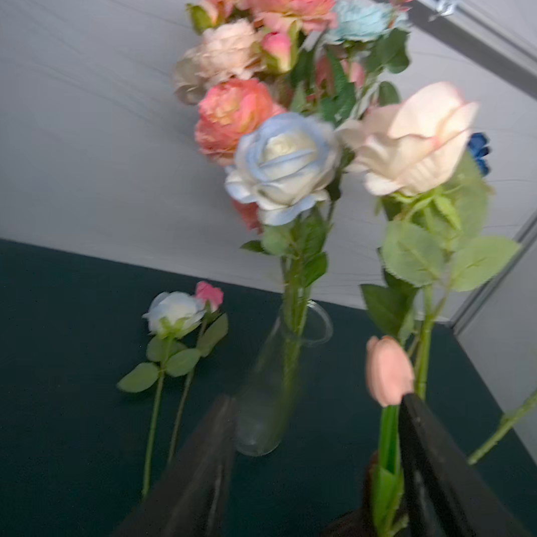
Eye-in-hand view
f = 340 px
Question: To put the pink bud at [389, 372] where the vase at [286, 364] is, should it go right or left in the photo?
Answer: left

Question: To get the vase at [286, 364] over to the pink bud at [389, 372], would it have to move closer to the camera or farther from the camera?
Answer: closer

